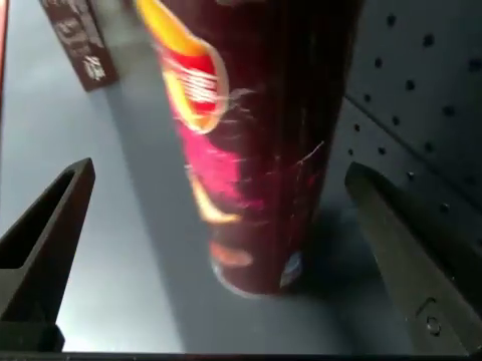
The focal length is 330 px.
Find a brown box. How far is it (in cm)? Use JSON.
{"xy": [74, 38], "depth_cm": 33.4}
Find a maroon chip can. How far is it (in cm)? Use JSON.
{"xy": [253, 53], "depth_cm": 8.5}
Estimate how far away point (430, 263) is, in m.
0.078
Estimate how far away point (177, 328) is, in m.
0.218
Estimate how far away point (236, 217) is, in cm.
14.5
